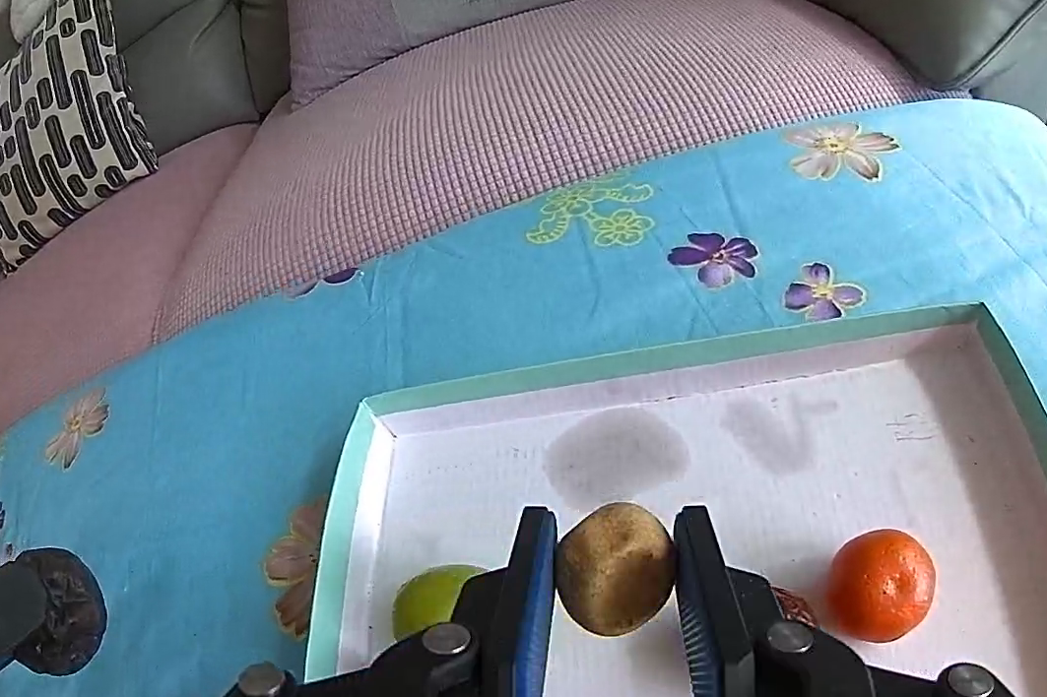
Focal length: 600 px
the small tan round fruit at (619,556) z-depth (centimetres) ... 11.0
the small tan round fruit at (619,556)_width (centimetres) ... 2.6
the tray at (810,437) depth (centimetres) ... 24.7
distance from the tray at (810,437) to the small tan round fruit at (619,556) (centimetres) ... 16.1
